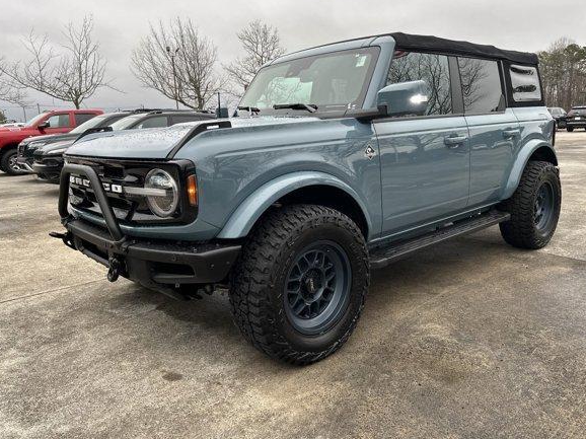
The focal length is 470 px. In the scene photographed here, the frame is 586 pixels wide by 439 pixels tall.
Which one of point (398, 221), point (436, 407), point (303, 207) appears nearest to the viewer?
point (436, 407)

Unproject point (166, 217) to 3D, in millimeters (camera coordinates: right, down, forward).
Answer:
(-623, -10, 2313)

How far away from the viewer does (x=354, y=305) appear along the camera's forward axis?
9.10ft

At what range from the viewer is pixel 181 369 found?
8.62 ft

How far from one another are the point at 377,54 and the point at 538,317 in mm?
2065

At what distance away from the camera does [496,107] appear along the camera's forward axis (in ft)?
13.2

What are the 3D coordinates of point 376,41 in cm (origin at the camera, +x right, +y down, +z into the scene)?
(58, -124, 321)

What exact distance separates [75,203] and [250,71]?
26527 mm

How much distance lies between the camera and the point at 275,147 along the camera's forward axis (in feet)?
8.14

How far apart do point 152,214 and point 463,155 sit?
240cm

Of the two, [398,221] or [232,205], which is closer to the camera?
[232,205]

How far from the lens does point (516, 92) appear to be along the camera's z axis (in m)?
4.36

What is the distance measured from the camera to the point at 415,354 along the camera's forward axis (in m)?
2.66

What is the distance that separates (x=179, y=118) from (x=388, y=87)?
22.5 feet

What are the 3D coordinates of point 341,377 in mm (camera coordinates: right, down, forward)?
(256, 839, 2478)

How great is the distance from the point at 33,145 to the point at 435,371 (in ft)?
32.0

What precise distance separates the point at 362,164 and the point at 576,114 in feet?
103

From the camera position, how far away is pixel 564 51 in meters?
50.5

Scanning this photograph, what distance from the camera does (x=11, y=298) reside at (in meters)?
3.78

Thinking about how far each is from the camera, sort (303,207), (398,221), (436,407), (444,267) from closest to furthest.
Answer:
(436,407) → (303,207) → (398,221) → (444,267)

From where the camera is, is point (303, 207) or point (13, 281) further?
point (13, 281)

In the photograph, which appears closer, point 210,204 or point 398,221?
point 210,204

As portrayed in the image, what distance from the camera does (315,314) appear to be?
2744 mm
